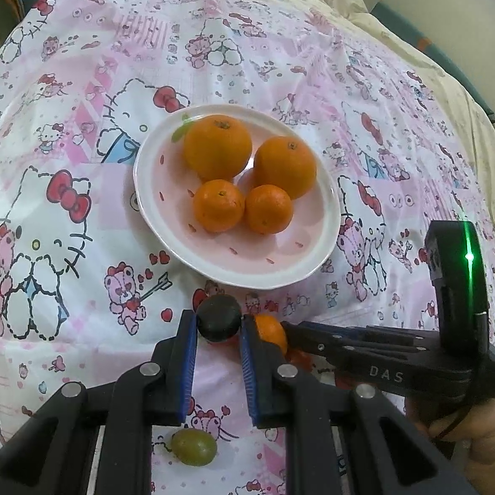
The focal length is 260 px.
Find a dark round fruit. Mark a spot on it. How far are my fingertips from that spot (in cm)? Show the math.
Where the fingertips would meet: at (216, 322), depth ≈ 13.1 cm
Dark round fruit: at (219, 314), depth ≈ 11.8 cm
Ahead = object depth - fingertip depth = 11.8 - 13.1 = -1.3 cm
Right of the fingertips ≈ 0.1 cm
Down from the fingertips ≈ -0.7 cm
Distance = sqrt(ahead^2 + right^2 + down^2) = sqrt((-1.3)^2 + 0.1^2 + (-0.7)^2) = 1.5 cm
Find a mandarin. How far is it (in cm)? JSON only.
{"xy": [219, 145], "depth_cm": 20.1}
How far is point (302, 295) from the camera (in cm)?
22.4
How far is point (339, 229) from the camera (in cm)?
24.6
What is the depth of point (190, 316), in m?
0.116
